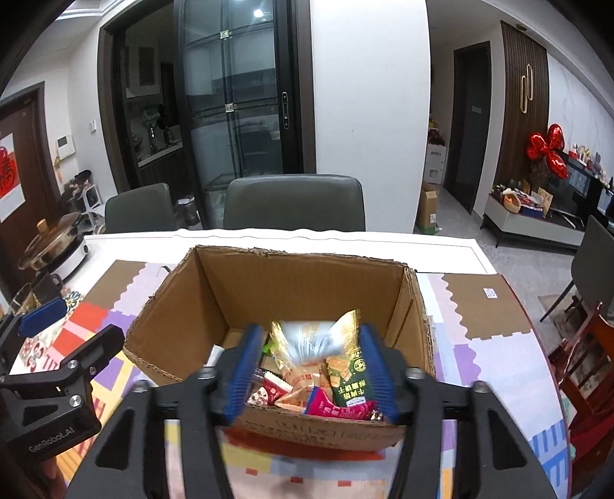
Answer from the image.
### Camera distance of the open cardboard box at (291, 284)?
Roughly 251 millimetres.

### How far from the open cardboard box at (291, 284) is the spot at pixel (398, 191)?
Roughly 1189 millimetres.

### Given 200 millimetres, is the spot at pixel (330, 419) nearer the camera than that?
Yes.

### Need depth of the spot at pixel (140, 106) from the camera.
Roughly 1736 millimetres.

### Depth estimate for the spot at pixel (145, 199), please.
Roughly 676 millimetres.

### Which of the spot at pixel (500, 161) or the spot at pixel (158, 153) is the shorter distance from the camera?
The spot at pixel (500, 161).

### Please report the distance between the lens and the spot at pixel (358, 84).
Roughly 896 millimetres.

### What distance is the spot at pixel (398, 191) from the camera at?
Roughly 1230 millimetres.

